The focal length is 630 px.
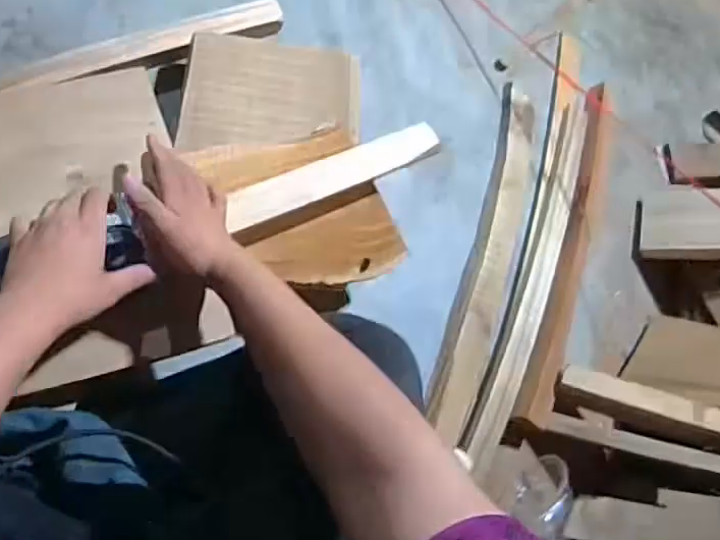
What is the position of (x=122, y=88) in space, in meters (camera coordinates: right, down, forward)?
(-0.273, -0.211, 0.673)

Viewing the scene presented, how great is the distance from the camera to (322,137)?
76.6 centimetres

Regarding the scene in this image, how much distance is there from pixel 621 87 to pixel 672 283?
0.407m

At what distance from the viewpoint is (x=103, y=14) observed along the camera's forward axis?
789 mm

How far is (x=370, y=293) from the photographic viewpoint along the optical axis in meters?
0.845

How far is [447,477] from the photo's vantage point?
0.377 m

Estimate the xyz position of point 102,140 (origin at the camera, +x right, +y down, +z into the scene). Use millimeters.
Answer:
(-277, -139, 629)

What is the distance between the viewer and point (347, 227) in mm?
738

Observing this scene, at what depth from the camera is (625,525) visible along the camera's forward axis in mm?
809

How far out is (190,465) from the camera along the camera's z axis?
1.674 ft

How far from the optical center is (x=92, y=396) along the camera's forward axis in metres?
0.598

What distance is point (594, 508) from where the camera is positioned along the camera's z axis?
858mm

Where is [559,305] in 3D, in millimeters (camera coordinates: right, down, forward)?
(311, 61, 940)
